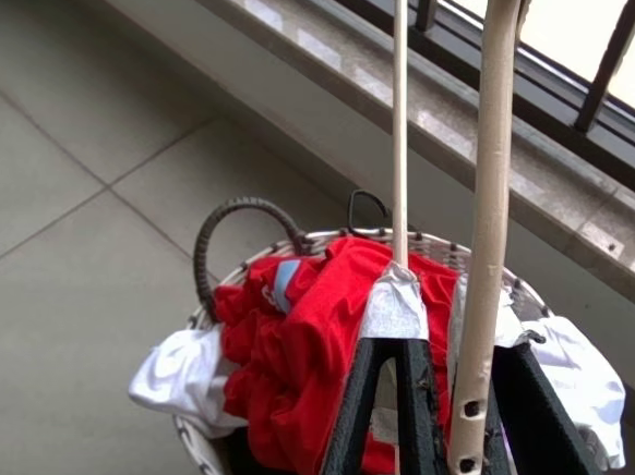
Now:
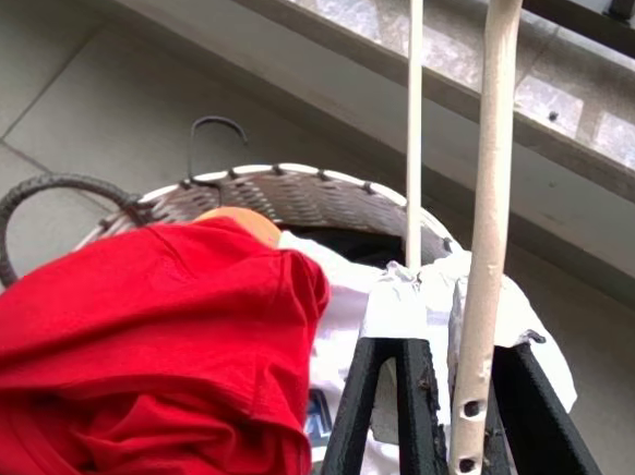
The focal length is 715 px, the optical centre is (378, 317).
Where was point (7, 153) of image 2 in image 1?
[112, 198]
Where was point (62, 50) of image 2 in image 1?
[177, 129]
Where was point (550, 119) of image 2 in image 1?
[609, 248]
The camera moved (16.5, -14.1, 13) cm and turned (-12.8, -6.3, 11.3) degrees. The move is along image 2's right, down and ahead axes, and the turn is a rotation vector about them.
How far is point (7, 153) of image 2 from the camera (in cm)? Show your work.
Same point in image 1: (112, 198)
Lens distortion: small
With the camera's turn undone = (112, 198) rotated by (12.8, 6.3, -11.3) degrees = (152, 83)
Disparity in x = 152 - 7 = 145 px
Pixels from centre = 152 - 378 = -226 px
Depth = (focal length · move right - pixels from centre · move ahead) / disparity = (715 · 16.5 - (-226) · 13) / 145 = (11797.5 - (-2938)) / 145 = 14735.5 / 145 = 101.6 cm
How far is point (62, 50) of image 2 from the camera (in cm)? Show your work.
Same point in image 1: (177, 129)
Lens distortion: small
With the camera's turn undone = (177, 129) rotated by (12.8, 6.3, -11.3) degrees = (196, -7)
Disparity in x = 196 - 62 = 134 px
Pixels from centre = 196 - 378 = -182 px
Depth = (focal length · move right - pixels from centre · move ahead) / disparity = (715 · 16.5 - (-182) · 13) / 134 = (11797.5 - (-2366)) / 134 = 14163.5 / 134 = 105.7 cm
